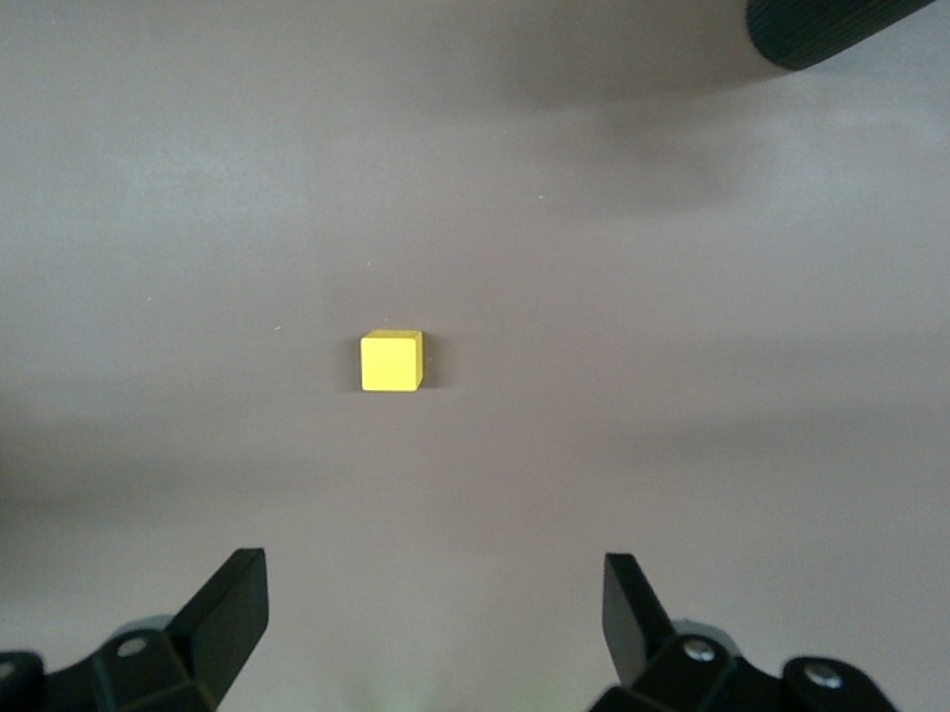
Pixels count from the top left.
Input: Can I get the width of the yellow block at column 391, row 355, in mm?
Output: 55 millimetres wide.
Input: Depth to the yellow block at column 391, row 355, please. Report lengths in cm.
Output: I'd say 51.5 centimetres.
